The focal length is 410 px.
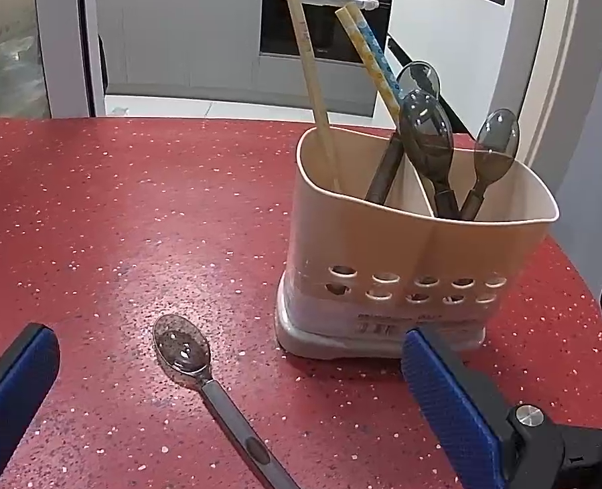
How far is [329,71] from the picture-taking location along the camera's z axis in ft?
6.076

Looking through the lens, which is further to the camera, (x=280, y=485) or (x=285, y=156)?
(x=285, y=156)

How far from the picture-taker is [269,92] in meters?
1.925

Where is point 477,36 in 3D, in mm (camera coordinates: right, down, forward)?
(329, -353, 619)

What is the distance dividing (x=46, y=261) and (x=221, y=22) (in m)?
1.743

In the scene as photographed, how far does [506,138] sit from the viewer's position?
0.803 ft

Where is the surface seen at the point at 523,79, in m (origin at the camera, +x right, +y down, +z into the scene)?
(0.364, -0.246, 0.551)

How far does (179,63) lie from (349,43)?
832 mm

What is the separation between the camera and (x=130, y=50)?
176.1cm

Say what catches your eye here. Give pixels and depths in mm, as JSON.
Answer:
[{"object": "red speckled table", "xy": [92, 221], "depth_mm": 347}, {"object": "beige utensil holder", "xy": [418, 246], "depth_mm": 206}, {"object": "loose grey spoon", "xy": [231, 413], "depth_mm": 232}]

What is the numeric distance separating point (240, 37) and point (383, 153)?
1.770 metres

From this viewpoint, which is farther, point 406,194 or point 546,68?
point 546,68

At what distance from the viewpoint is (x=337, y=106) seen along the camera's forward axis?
77.49 inches

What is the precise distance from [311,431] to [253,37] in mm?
1858

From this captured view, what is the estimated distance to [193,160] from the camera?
450 millimetres

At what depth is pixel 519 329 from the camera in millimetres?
315

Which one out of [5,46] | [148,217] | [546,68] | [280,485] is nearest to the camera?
[280,485]

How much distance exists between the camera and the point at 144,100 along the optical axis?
1.882 m
